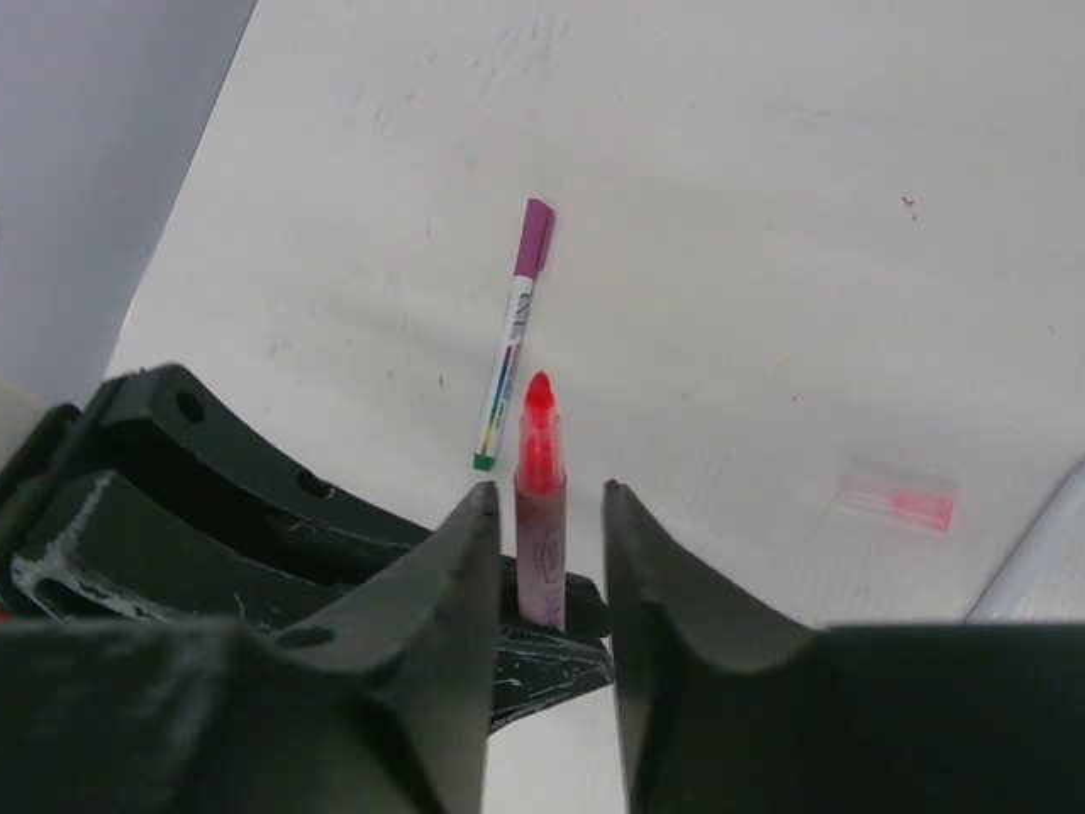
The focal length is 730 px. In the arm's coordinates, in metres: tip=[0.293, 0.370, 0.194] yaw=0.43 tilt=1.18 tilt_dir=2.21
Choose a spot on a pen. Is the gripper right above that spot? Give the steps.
Pen: pixel (536, 212)
Where the gripper would land: (555, 500)
Offset right in the picture ≈ -0.095 m
Offset up in the picture ≈ 0.171 m
Picture right, in the arm's axes = (cos(yaw), sin(yaw)) = (cos(0.43), sin(0.43)) = (0.909, 0.417)
Picture up, in the arm's axes = (-sin(yaw), cos(yaw)) = (-0.417, 0.909)
Move = offset right * picture right + offset up * picture up = -0.095 * (0.909, 0.417) + 0.171 * (-0.417, 0.909) = (-0.158, 0.116) m
Target = tip + move = (0.293, 0.370) + (-0.158, 0.116) = (0.135, 0.486) m
Length of the move = sqrt((-0.158)^2 + 0.116^2) = 0.196 m
Lined up (within 0.02 m)? 0.196 >= 0.02, so no
